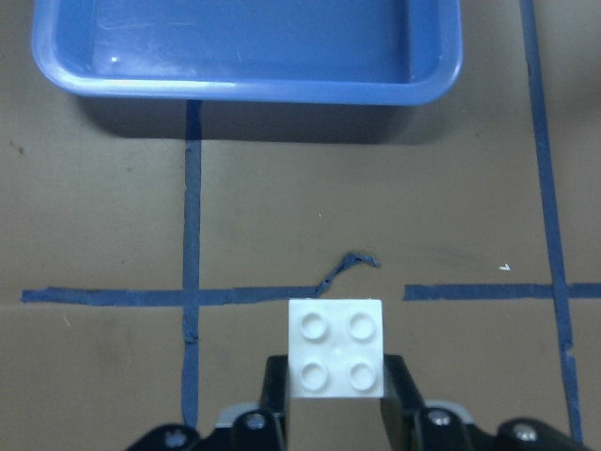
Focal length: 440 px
* **the white block z-depth (inches):** 6
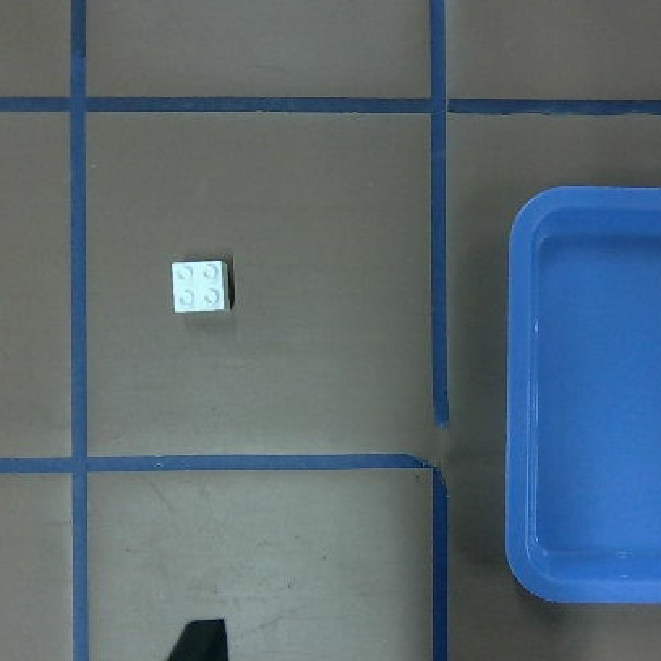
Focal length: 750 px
* **the white block z-depth (inches):** 19
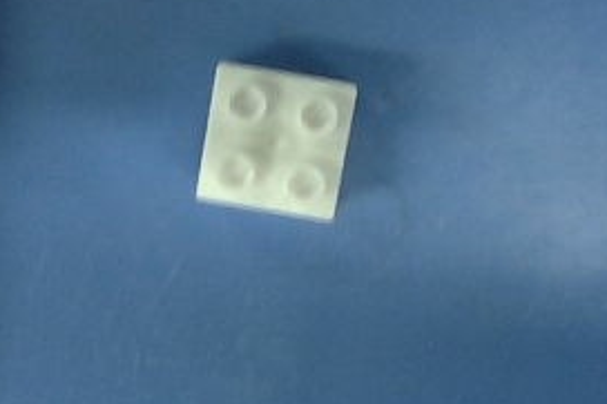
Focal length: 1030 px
* **the white block z-depth (inches):** 9
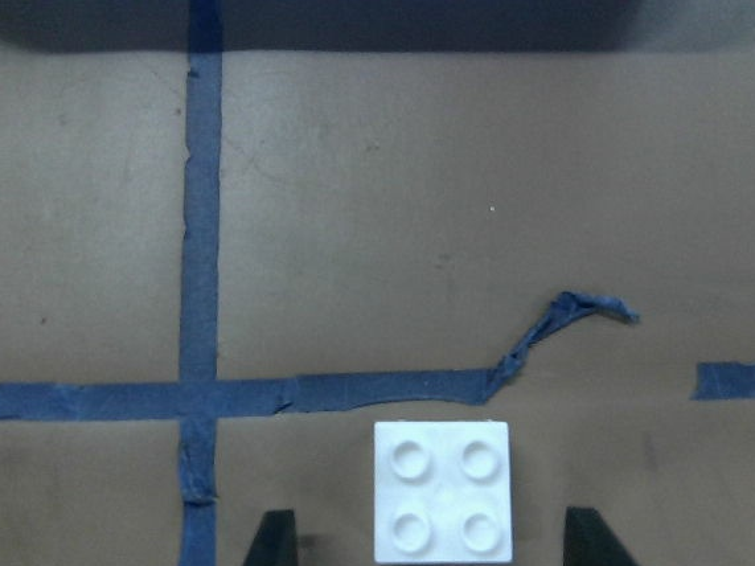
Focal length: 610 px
* **the white block z-depth (inches):** 6
